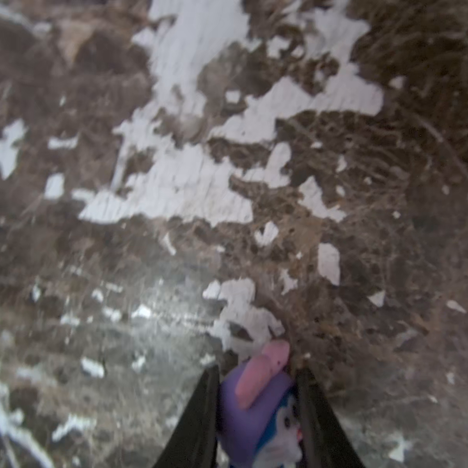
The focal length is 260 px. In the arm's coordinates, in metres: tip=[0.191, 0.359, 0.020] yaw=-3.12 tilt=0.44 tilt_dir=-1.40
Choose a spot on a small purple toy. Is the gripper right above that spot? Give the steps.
Small purple toy: at (259, 436)
Where the gripper would land: (257, 384)
Error right in the image ≈ 0.001 m
Error up in the image ≈ -0.008 m
Image right, in the arm's axes = (cos(yaw), sin(yaw)) = (cos(-3.12), sin(-3.12)) = (-1.000, -0.022)
Image up, in the arm's axes = (-sin(yaw), cos(yaw)) = (0.022, -1.000)
Move = error right × image right + error up × image up = 0.001 × (-1.000, -0.022) + (-0.008) × (0.022, -1.000) = (-0.001, 0.008) m
Goal = tip + move = (0.191, 0.359) + (-0.001, 0.008) = (0.190, 0.367) m
Length of the move = √((-0.001)² + 0.008²) = 0.008 m
Lined up (within 0.02 m)? 0.008 < 0.02, so yes
